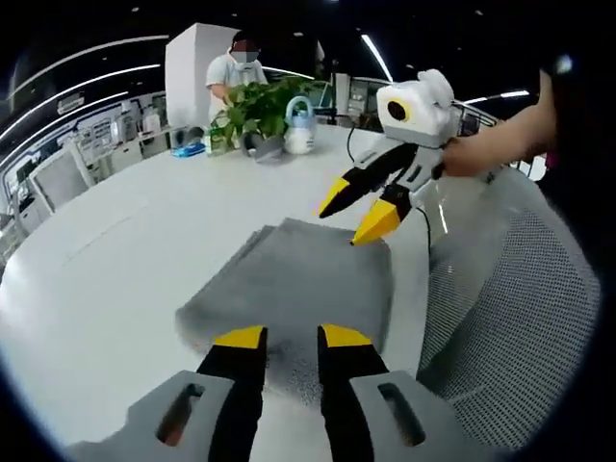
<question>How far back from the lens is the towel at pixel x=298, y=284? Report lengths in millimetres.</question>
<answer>218mm.</answer>
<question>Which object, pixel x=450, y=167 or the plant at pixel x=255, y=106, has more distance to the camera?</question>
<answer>The plant at pixel x=255, y=106.</answer>
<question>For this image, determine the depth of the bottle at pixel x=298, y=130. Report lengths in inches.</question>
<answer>24.4in.</answer>
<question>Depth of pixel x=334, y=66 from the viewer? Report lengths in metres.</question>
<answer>1.477m.</answer>
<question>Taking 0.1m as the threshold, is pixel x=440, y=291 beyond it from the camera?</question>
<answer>Yes.</answer>
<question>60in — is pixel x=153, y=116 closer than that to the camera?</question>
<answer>No.</answer>
